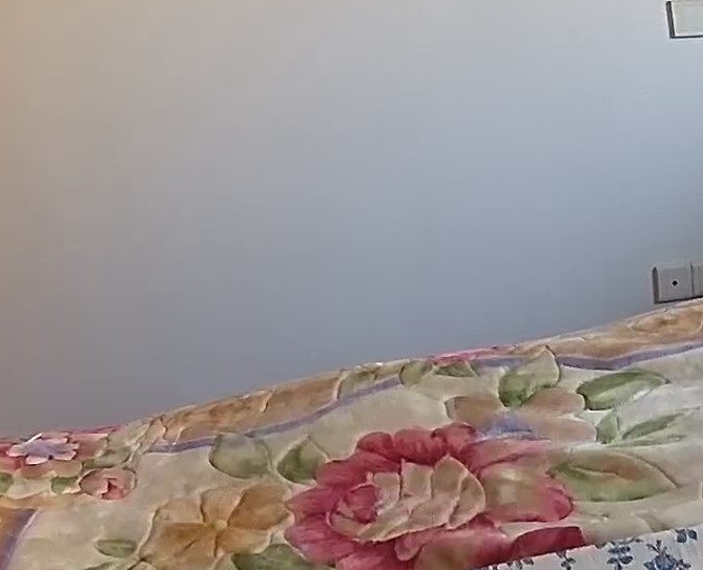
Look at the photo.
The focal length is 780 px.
Guess how far the bed at x=639, y=413 is from the lens.
Answer:
around 0.7 m
The spot at x=602, y=304 to the bed at x=639, y=413, how far?
Answer:
around 1.0 m
I need the actual distance from the spot at x=115, y=58 to the spot at x=581, y=533, not the on-screen one.
Answer:
around 1.4 m
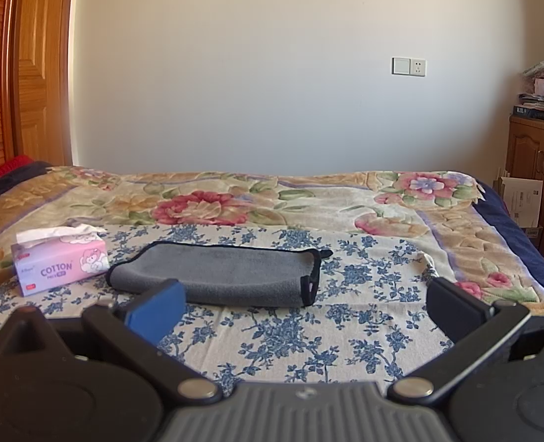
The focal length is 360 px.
Guess how far the larger quilt at x=255, y=196 is from the lens.
Answer:
around 1.0 m
The pink tissue pack at x=60, y=266 to the spot at x=278, y=296, how far?
Answer:
around 0.3 m
I need the actual distance from the spot at x=370, y=355 to the larger quilt at x=255, y=196, not the on-screen one.
Answer:
around 0.7 m
